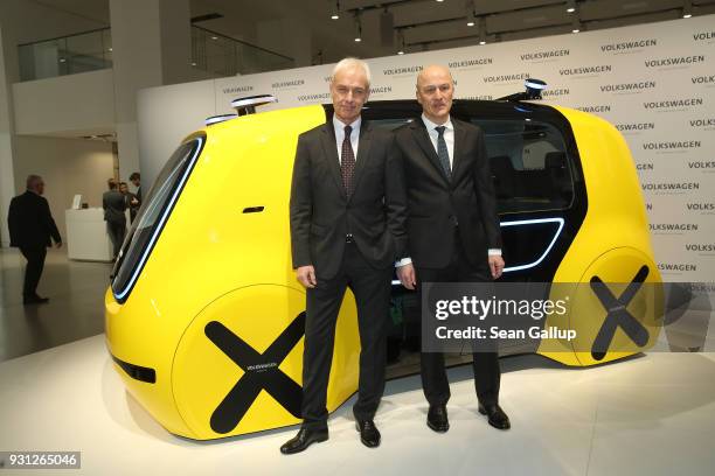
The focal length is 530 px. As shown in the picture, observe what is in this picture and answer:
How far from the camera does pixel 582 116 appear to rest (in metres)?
3.18

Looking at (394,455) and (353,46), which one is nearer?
(394,455)

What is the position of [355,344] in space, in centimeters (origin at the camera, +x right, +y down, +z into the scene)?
(-1, 51, 254)

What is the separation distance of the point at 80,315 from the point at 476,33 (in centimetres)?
1062

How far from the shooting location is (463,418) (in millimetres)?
2541

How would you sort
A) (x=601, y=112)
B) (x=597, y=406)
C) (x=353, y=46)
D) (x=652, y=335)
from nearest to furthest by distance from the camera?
(x=597, y=406)
(x=652, y=335)
(x=601, y=112)
(x=353, y=46)

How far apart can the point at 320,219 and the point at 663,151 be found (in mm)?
3750

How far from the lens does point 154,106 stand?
727cm

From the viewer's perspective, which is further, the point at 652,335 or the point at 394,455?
the point at 652,335

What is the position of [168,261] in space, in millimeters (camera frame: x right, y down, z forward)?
(-803, 102, 2268)

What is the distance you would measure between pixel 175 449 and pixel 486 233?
65.7 inches

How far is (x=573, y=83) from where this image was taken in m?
4.97

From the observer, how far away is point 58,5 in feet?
40.9

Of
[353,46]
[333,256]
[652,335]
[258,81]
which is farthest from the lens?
[353,46]

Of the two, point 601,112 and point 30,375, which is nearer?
point 30,375

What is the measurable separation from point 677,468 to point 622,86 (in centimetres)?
369

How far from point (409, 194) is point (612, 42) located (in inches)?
140

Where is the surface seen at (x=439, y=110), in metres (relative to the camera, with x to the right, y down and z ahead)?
(0.35, -0.55, 2.29)

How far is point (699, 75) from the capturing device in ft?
14.7

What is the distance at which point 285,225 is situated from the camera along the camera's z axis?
2393mm

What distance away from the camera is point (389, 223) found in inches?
88.7

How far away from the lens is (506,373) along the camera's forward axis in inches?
121

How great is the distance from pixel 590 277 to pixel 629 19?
10.9 meters
